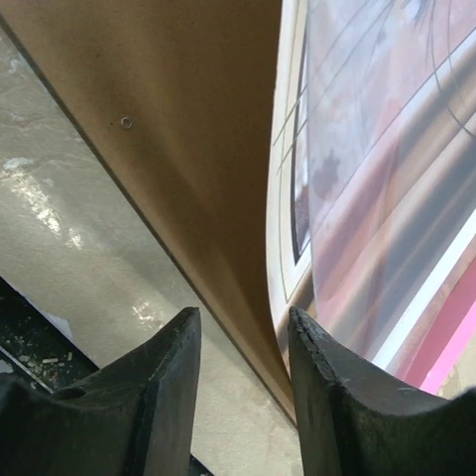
- Would the tool's pointing direction hit within 30 mm of the brown backing board at [170, 119]? Return a boolean.
= false
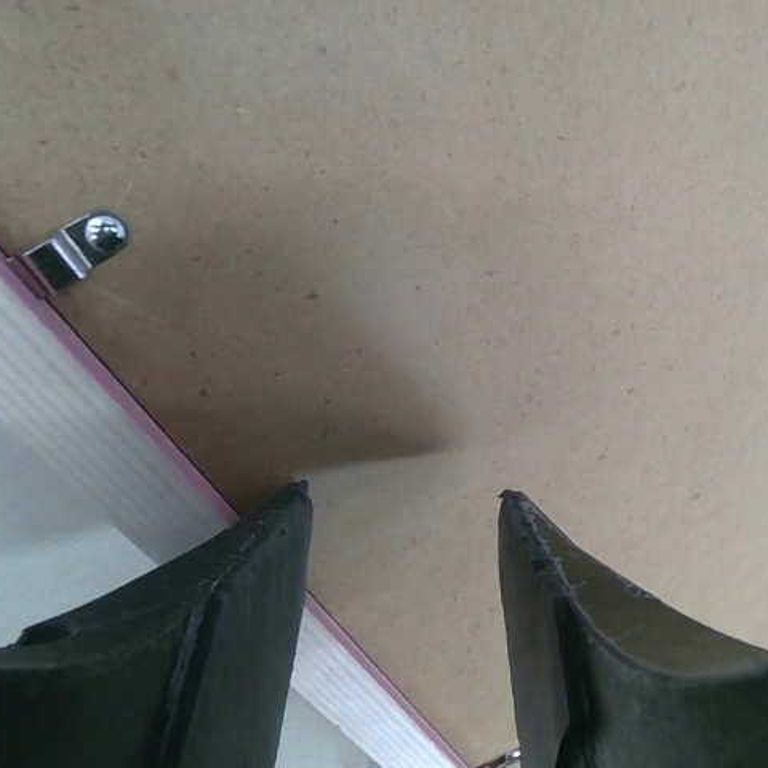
- Would the tool's pointing direction hit within 20 mm of the fibreboard at [583, 242]? Return a boolean.
= false
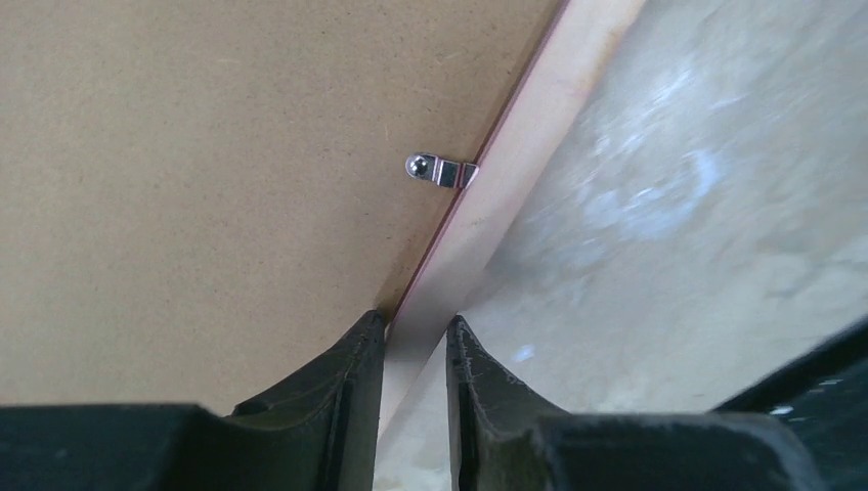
- Would the tool's pointing direction hit within 22 mm of the small metal clip? Return a boolean.
= false
